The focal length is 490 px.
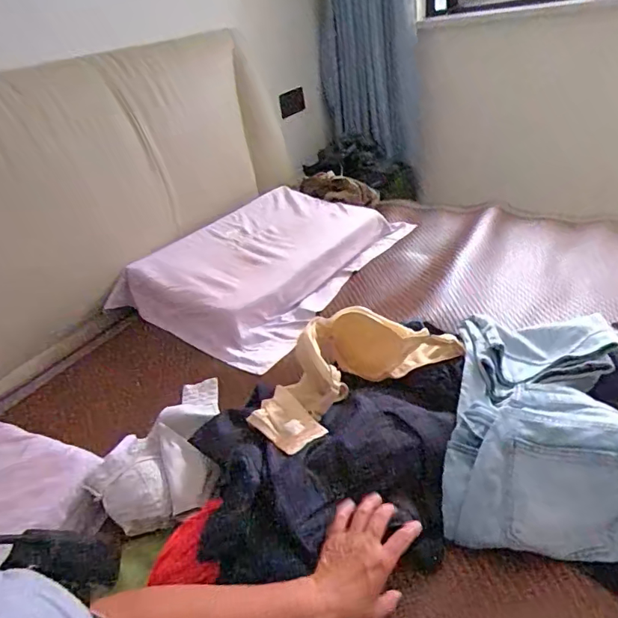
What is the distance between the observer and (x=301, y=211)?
140.3 cm

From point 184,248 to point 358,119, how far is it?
1484mm

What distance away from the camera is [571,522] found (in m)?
0.561

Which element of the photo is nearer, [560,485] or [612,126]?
[560,485]

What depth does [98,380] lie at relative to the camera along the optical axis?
100.2 cm

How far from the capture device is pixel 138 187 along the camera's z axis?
1467 millimetres

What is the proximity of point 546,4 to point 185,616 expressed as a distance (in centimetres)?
204.6

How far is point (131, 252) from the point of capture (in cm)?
158.3

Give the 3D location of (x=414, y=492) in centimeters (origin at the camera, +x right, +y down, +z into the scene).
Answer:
(13.3, 23.2, 61.8)

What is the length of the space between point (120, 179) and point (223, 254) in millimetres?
458

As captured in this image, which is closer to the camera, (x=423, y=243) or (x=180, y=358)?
(x=180, y=358)

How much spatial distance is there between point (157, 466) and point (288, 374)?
0.275 metres

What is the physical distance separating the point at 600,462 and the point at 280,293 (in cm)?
68.9

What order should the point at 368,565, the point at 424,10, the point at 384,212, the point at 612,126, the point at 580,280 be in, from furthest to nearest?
the point at 424,10, the point at 612,126, the point at 384,212, the point at 580,280, the point at 368,565

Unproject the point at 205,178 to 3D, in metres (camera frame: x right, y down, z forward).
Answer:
(-0.313, -0.395, 1.479)

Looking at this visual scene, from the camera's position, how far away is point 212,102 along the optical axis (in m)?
1.285

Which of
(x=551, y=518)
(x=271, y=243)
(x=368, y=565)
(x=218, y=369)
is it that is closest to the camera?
(x=368, y=565)

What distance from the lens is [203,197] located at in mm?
1524

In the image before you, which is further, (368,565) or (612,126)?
(612,126)

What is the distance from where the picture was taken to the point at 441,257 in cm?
124.5

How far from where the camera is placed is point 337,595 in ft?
1.515

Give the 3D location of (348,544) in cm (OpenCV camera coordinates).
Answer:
(4.1, 24.6, 51.1)

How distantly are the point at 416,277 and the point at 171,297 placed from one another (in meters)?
0.581
